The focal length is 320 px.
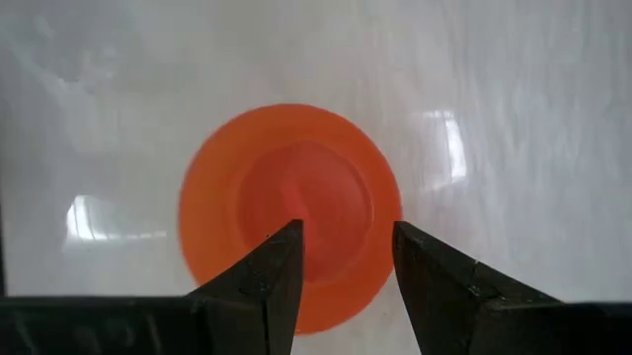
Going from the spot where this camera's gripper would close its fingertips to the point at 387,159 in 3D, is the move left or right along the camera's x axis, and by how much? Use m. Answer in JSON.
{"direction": "right", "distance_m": 0.033}

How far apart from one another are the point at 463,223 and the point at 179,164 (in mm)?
195

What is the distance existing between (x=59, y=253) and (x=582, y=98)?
1.224ft

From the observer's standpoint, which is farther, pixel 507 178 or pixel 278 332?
pixel 507 178

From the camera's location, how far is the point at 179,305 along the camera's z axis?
35 mm

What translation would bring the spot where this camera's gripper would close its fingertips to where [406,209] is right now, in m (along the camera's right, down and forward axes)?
(0.044, 0.001, 0.092)

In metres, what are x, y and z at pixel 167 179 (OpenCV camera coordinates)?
(-0.109, 0.001, 0.229)

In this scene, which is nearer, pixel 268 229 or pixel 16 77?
pixel 268 229

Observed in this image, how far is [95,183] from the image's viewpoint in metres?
0.238

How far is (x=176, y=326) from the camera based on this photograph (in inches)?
1.34

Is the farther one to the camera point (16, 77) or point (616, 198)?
point (16, 77)

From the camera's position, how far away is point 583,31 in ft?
0.610

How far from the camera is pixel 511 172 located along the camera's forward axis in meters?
0.192

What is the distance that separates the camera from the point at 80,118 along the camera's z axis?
241 millimetres

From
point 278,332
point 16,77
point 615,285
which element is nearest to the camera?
point 278,332

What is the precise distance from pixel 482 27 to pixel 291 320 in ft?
0.667

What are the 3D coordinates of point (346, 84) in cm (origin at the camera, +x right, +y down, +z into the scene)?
(1.7, -6.2, 20.9)

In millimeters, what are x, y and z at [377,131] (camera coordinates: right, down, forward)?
(37, -30, 205)

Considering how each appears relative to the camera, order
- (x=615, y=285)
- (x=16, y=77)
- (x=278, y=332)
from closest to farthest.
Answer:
(x=278, y=332), (x=615, y=285), (x=16, y=77)

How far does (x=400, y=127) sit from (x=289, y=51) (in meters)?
0.090

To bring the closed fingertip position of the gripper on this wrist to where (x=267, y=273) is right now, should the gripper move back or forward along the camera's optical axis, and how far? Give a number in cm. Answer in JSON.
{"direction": "back", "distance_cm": 4.1}

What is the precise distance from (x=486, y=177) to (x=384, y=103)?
3.05 inches

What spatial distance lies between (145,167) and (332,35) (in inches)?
6.38

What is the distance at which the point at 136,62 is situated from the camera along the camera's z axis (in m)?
0.234

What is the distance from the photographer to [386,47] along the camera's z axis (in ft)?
0.672

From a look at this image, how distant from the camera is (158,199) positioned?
9.04 inches

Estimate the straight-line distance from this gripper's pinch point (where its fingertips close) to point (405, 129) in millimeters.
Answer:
114
